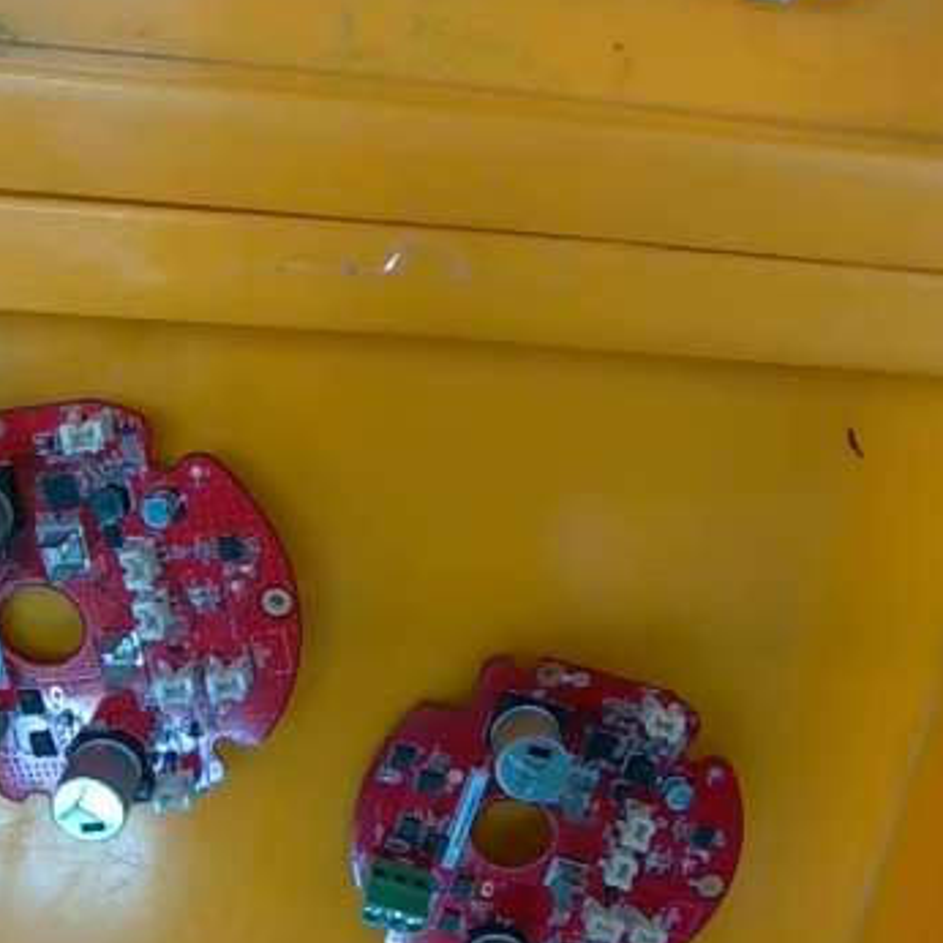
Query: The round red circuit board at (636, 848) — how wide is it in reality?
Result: 0.091 m.
